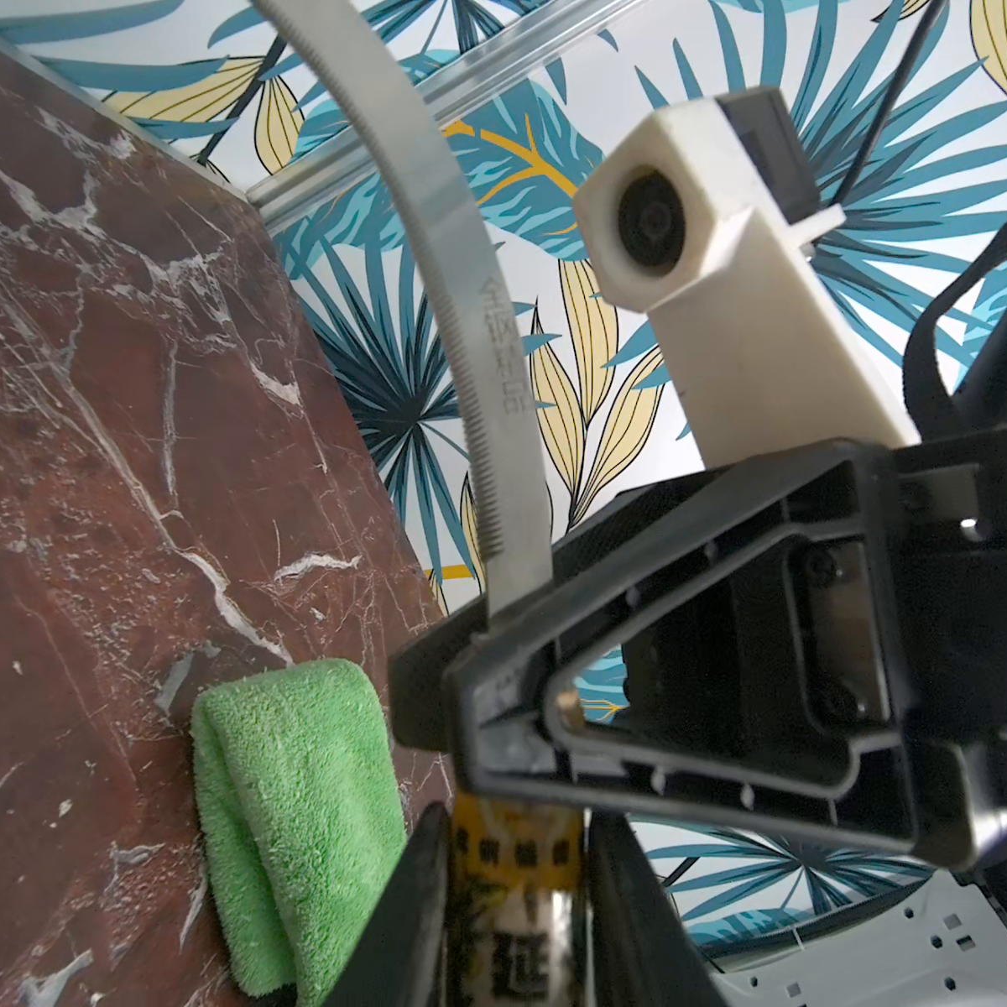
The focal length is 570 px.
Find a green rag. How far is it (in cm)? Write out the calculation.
Location: (300, 812)
Edge pixels: (206, 852), (402, 818)
Size in pixels = sqrt((402 - 206)**2 + (852 - 818)**2) = 199 px
Real size ~ 9.0 cm
Depth = focal length * real size / size in pixels = 570 * 9.0 / 199 = 25.8 cm
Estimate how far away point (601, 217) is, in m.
0.128
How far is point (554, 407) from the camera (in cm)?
65.4
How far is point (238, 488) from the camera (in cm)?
37.5
